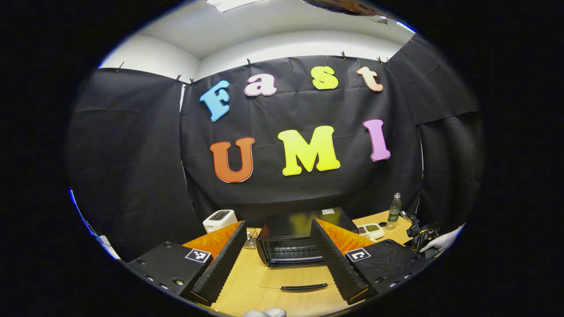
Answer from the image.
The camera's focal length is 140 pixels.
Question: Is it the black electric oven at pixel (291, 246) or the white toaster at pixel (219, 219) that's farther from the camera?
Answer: white toaster

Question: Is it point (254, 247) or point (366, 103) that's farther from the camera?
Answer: point (366, 103)

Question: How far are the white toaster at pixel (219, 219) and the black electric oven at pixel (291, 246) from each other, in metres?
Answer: 0.379

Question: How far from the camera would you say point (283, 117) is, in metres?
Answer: 0.831

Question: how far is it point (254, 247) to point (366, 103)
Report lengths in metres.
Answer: 1.198

